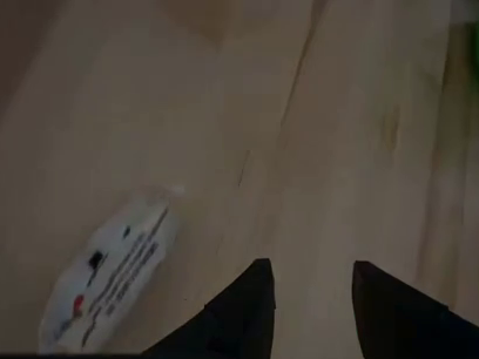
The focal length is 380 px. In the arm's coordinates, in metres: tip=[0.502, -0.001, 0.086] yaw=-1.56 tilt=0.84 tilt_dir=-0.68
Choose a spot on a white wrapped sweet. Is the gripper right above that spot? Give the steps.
White wrapped sweet: pixel (110, 276)
Where the gripper would land: (205, 294)
Gap right in the image ≈ -0.041 m
Gap up in the image ≈ 0.005 m
Image right, in the arm's axes = (cos(yaw), sin(yaw)) = (cos(-1.56), sin(-1.56)) = (0.011, -1.000)
Image up, in the arm's axes = (-sin(yaw), cos(yaw)) = (1.000, 0.011)
Move = gap right × image right + gap up × image up = -0.041 × (0.011, -1.000) + 0.005 × (1.000, 0.011) = (0.005, 0.041) m
Goal = tip + move = (0.502, -0.001) + (0.005, 0.041) = (0.507, 0.040) m
Distance to move = √(0.005² + 0.041²) = 0.041 m
Lined up (within 0.02 m)? 0.041 ≥ 0.02, so no
